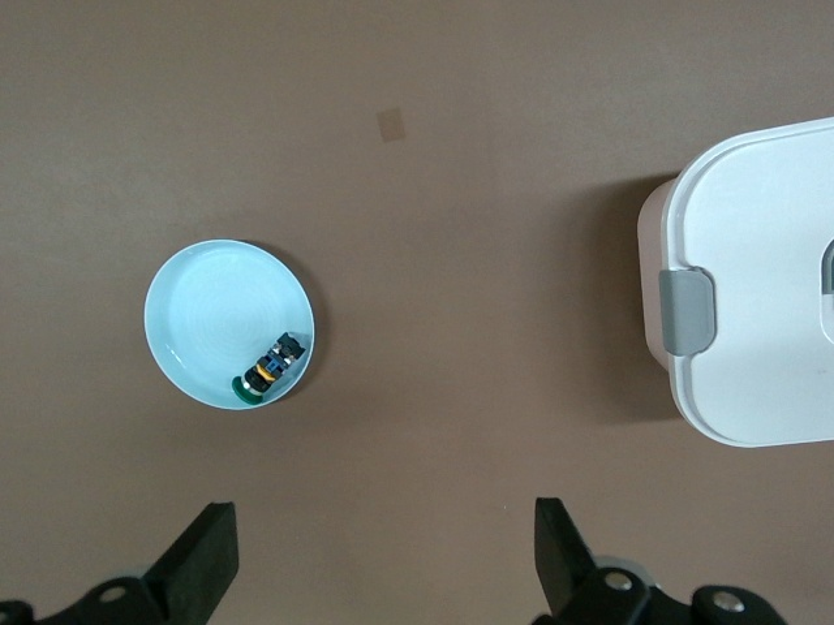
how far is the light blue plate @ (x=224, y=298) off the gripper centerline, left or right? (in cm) 20.2 centimeters left
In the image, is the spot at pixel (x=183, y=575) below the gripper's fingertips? yes
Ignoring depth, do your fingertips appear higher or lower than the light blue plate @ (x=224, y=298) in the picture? lower
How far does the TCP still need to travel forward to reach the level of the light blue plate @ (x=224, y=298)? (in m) 0.383 meters
